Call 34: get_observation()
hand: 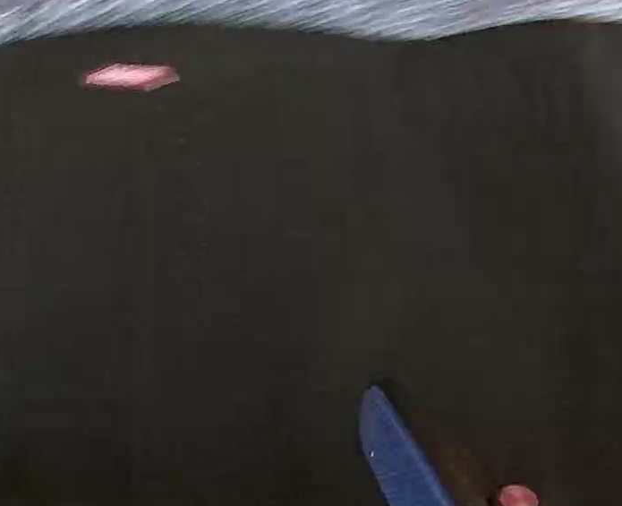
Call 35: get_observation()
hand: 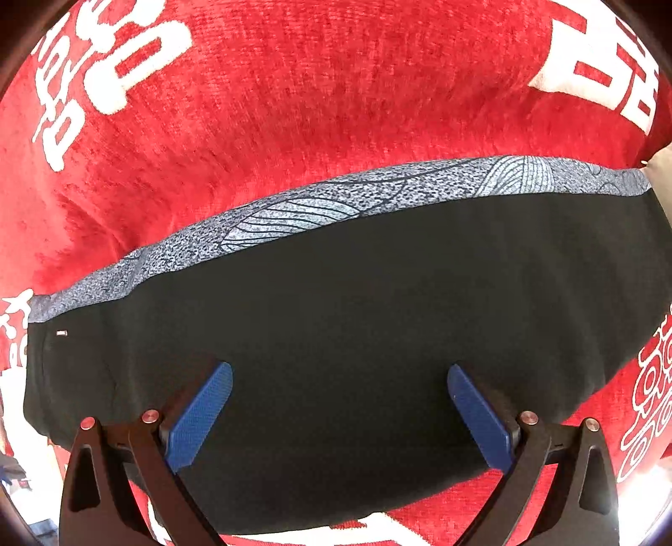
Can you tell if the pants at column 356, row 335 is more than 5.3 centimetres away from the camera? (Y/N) Y
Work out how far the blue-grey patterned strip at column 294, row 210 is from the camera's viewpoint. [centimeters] That's 15.1 centimetres.
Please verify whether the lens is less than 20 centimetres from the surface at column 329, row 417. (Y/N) Y
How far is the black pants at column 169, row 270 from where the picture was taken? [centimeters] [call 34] It's 13.5 centimetres away.
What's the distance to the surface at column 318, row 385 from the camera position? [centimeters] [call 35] Looks like 11.8 centimetres.
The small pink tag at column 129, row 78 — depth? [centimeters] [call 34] Maybe 14.8 centimetres.
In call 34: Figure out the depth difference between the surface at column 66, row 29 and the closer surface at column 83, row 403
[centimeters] Close to 2.7 centimetres.
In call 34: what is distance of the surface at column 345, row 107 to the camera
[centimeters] 15.7 centimetres, roughly.
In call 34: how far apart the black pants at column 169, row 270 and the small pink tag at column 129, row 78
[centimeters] 5.9 centimetres or so.
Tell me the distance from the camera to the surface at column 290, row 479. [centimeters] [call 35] 10.0 centimetres from the camera.
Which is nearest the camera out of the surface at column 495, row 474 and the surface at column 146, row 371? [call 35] The surface at column 495, row 474 is closest.
